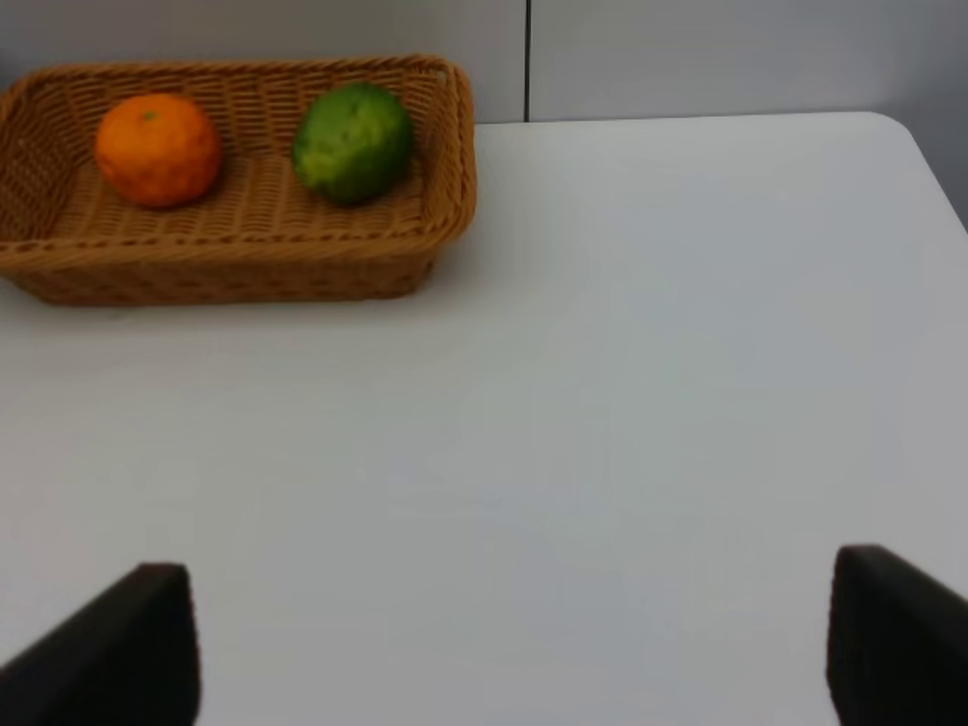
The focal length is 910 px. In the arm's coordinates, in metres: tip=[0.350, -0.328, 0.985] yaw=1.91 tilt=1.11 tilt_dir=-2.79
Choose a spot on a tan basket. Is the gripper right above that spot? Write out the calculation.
Tan basket: pixel (229, 257)
Spot straight below the gripper: below the picture
Offset right in the picture ≈ -0.143 m
Offset up in the picture ≈ 0.306 m
Picture right, in the arm's axes = (cos(yaw), sin(yaw)) = (cos(1.91), sin(1.91)) = (-0.333, 0.943)
Picture up, in the arm's axes = (-sin(yaw), cos(yaw)) = (-0.943, -0.333)
Move = offset right × picture right + offset up × picture up = -0.143 × (-0.333, 0.943) + 0.306 × (-0.943, -0.333) = (-0.241, -0.237) m
Goal = tip + move = (0.350, -0.328) + (-0.241, -0.237) = (0.109, -0.565) m
Distance to move = √((-0.241)² + (-0.237)²) = 0.338 m
Lined up (within 0.02 m)? 0.338 ≥ 0.02, so no
